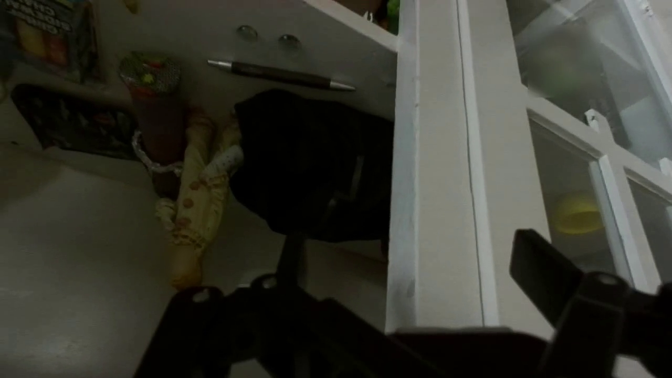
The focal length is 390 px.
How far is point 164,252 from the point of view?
554 millimetres

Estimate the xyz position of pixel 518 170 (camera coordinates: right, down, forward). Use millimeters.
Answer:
(123, -14, 265)

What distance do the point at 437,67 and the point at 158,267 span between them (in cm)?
46.2

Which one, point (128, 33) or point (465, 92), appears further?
point (128, 33)

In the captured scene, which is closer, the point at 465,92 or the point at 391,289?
the point at 391,289

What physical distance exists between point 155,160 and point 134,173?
15.3cm

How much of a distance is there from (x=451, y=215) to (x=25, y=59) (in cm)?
38.5

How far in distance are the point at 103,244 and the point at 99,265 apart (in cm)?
2.8

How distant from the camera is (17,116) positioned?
449 mm

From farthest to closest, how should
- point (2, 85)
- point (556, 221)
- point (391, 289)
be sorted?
point (556, 221) → point (2, 85) → point (391, 289)

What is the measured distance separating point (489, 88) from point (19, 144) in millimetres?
580

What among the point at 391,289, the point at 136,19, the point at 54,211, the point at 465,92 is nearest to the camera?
the point at 391,289

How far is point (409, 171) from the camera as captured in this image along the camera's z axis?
0.24 meters

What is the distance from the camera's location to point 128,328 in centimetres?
49.9

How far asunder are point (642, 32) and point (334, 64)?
0.65 metres

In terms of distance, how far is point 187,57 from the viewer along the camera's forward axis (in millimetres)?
348

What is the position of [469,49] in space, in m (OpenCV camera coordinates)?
(0.104, -0.113, 0.308)

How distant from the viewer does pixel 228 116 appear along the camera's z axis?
1.349 ft

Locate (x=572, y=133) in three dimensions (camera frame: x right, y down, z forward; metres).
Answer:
(0.201, -0.050, 0.333)

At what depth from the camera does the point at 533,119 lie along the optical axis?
31.8cm

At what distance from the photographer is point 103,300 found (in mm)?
500

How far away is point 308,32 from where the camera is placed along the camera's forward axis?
31.3cm

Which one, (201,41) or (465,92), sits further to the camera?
(201,41)
